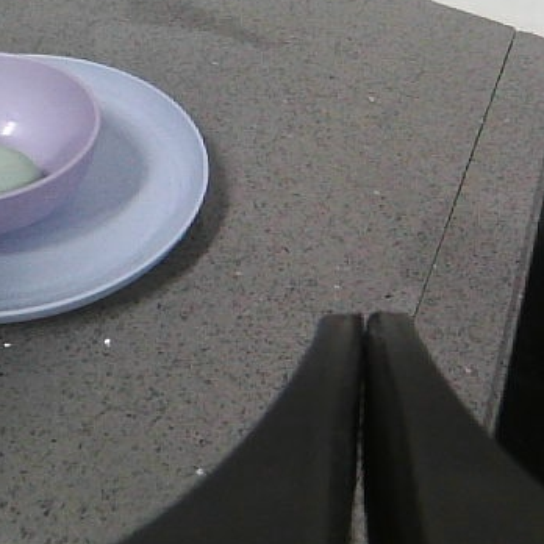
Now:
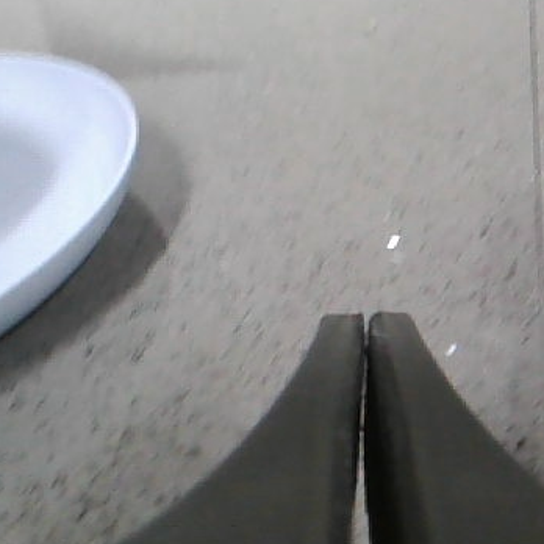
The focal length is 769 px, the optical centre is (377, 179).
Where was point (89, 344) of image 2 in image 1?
[159, 302]
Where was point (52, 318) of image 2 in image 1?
[141, 279]
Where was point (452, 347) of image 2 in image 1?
hidden
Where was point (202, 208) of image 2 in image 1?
[232, 226]
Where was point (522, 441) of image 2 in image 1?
hidden
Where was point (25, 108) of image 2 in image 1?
[136, 114]
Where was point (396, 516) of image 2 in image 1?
on the gripper
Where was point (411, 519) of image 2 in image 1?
on the gripper
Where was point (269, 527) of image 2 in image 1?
on the gripper
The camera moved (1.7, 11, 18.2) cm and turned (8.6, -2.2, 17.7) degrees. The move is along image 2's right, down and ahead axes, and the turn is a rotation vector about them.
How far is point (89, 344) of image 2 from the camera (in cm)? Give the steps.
In image 1: (159, 302)
Lens distortion: small
Without the rotation = (159, 302) rotated by (-8.6, 2.2, -17.7) degrees = (249, 480)
Shift in x = 249 - 89 = 160 px
Pixels from centre = 249 - 377 = -128 px
Depth = (focal length * move right - pixels from centre * move ahead) / shift = (769 * 1.7 - (-128) * 18.2) / 160 = (1307.3 - (-2329.6)) / 160 = 3636.9 / 160 = 22.7 cm
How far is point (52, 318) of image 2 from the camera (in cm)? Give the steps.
In image 1: (141, 279)
Lens distortion: small
Without the rotation = (141, 279) rotated by (-8.6, 2.2, -17.7) degrees = (225, 462)
Shift in x = 225 - 52 = 173 px
Pixels from centre = 225 - 377 = -152 px
Depth = (focal length * move right - pixels from centre * move ahead) / shift = (769 * 1.7 - (-152) * 18.2) / 173 = (1307.3 - (-2766.4)) / 173 = 4073.7 / 173 = 23.5 cm
